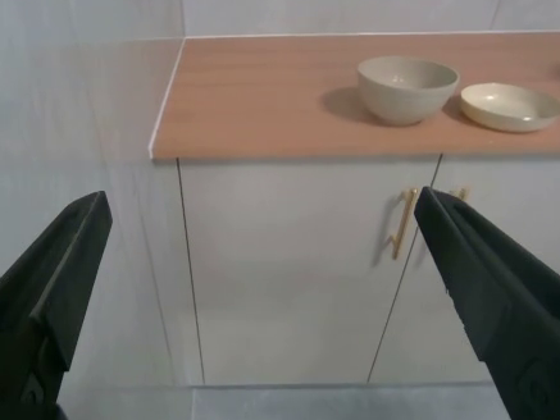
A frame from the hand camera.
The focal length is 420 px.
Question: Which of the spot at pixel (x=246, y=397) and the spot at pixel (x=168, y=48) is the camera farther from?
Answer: The spot at pixel (x=246, y=397) is the farther one.

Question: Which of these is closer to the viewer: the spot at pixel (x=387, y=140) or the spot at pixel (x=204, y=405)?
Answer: The spot at pixel (x=387, y=140) is closer to the camera.

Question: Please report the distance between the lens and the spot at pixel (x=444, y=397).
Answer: About 42.5 in.

